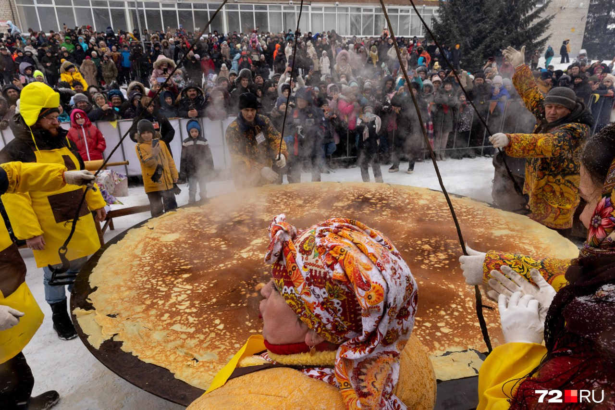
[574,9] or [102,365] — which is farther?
[574,9]

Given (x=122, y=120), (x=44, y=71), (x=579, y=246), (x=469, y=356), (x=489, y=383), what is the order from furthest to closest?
(x=44, y=71) → (x=122, y=120) → (x=579, y=246) → (x=469, y=356) → (x=489, y=383)

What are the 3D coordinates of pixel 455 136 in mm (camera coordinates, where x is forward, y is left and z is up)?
(8484, -3395, 1579)

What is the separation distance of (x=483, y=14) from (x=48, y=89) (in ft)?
58.7

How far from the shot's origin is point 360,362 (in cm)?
93

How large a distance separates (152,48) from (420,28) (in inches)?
796

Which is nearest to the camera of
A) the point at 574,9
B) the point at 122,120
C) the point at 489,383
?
the point at 489,383

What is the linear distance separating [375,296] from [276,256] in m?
0.32

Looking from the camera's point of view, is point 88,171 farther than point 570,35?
No

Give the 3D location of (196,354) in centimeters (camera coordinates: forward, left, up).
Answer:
(182, 54, -73)

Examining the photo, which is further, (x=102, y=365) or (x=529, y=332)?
(x=102, y=365)

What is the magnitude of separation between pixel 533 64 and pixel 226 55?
45.4 feet

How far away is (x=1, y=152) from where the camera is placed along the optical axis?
2.80 metres

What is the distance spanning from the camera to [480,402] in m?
1.17

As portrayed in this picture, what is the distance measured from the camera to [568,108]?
3.09 meters

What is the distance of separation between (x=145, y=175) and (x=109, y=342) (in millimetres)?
3374

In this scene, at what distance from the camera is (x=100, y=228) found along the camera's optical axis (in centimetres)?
419

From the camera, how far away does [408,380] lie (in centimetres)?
103

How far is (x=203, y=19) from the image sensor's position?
945 inches

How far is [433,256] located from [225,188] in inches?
183

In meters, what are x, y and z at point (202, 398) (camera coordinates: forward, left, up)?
(0.98, 0.28, -0.51)

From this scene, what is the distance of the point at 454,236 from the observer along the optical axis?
303cm

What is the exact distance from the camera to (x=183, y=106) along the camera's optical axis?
6809mm
